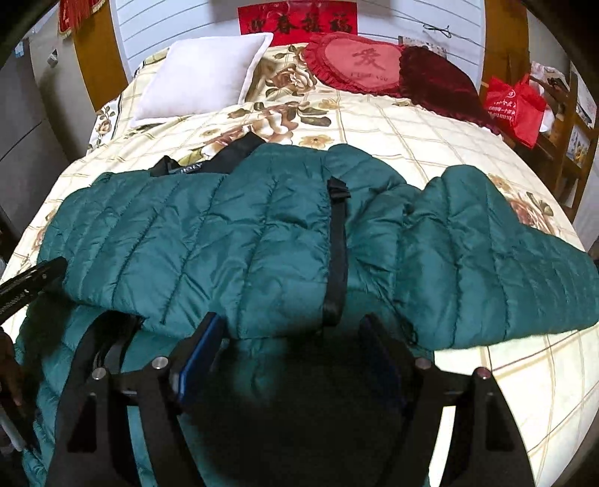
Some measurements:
Question: I want to know how far the surface at [447, 226] is from the camera. (in centimeters) Just the number.
Answer: 14.2

Question: What's the camera depth reading for the surface at [431, 93]? (in centimeters) Just the number.
Answer: 56.4

Question: How far into the scene is the surface at [368, 72], counting from the camera? (in centimeters) Just the number.
Answer: 60.2

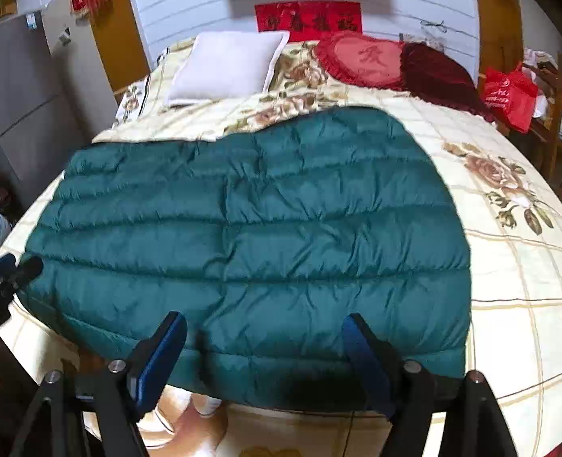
Question: I want to know how far the surface at [142, 406] is from the camera. (in centimeters) Just the number.
Answer: 5.3

Question: What's the camera depth reading for the surface at [67, 212]? (in centimeters) Just the number.
Answer: 20.3

Question: How far into the scene is the surface at [448, 152], counting from the camera? (in centimeters) Just the number.
Answer: 37.5

